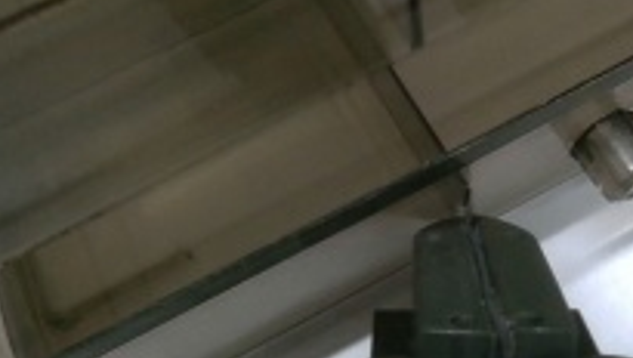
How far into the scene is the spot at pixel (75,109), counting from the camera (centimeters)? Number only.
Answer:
7.5
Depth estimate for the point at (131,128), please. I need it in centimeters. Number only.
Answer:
8.0
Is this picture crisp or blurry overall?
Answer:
Blurry and soft
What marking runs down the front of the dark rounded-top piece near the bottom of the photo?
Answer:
A crooked, wavy line
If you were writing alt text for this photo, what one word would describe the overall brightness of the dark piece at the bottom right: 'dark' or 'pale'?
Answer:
Dark
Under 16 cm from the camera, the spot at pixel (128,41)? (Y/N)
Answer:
Y
